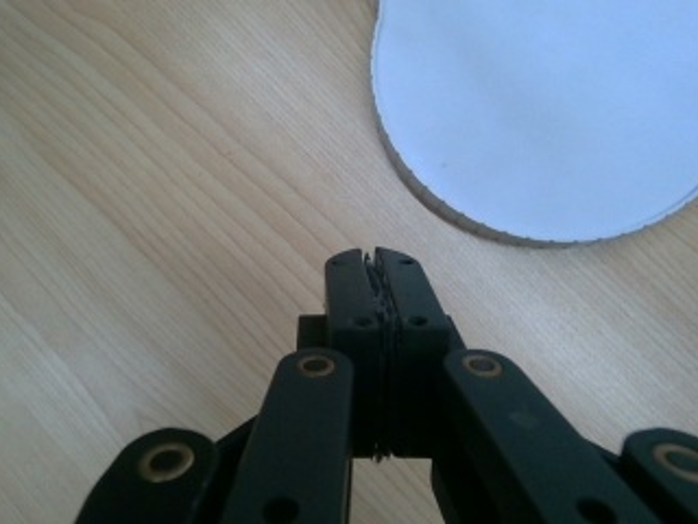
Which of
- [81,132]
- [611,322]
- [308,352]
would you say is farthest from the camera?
[81,132]

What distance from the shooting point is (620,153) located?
21.5 cm

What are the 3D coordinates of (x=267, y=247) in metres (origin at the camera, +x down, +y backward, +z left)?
(-0.007, -0.231, 0.040)

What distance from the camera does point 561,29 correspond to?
0.225m

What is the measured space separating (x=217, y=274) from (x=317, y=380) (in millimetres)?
174

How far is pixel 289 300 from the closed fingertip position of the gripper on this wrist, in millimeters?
120

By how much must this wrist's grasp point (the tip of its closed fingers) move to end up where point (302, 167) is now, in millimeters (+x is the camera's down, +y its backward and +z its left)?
(-53, -122, 27)

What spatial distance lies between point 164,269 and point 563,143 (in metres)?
0.198

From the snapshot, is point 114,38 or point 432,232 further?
point 114,38

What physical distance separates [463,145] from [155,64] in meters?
0.166

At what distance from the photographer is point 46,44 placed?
0.252 meters

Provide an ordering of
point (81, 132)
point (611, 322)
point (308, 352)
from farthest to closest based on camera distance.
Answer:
1. point (81, 132)
2. point (611, 322)
3. point (308, 352)

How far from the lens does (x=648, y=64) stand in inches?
8.66

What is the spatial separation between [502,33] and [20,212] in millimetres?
260

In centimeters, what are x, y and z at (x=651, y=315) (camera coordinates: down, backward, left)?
(2.4, -21.6, -13.4)

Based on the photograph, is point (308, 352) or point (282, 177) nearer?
point (308, 352)

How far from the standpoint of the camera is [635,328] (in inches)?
8.51

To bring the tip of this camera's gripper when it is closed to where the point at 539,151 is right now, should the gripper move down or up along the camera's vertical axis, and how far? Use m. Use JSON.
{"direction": "up", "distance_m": 0.056}

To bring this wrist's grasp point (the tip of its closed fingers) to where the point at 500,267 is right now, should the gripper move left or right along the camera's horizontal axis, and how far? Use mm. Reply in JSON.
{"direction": "right", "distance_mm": 66}

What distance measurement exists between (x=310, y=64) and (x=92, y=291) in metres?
0.160

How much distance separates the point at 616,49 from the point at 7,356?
0.331 metres

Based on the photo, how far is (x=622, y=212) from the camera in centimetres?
21.1

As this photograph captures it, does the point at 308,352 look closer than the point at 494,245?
Yes

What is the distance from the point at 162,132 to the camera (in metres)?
0.242

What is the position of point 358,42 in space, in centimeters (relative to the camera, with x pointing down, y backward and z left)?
(-11.1, -24.1, -0.5)

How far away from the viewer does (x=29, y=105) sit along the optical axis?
24.9 centimetres

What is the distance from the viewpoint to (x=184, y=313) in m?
0.230
